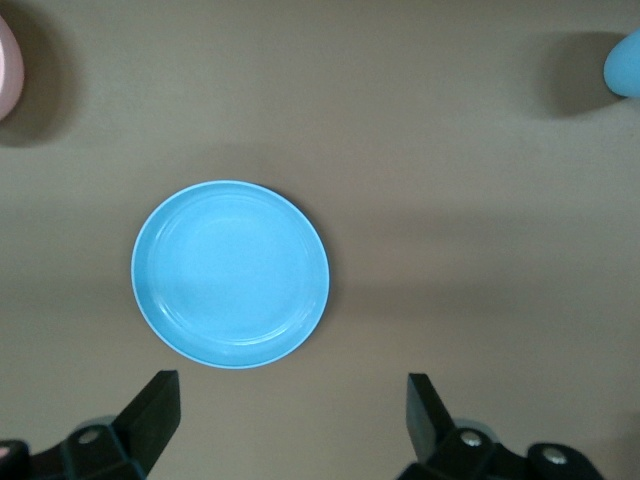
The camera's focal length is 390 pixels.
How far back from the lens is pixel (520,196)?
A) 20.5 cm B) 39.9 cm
B) 39.9 cm

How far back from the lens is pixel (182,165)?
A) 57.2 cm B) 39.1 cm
B) 39.1 cm

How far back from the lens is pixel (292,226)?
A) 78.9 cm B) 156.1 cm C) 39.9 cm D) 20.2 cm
C) 39.9 cm

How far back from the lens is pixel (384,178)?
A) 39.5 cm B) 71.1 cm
A) 39.5 cm

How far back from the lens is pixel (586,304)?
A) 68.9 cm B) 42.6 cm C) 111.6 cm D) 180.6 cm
B) 42.6 cm

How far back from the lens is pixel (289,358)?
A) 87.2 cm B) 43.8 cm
B) 43.8 cm

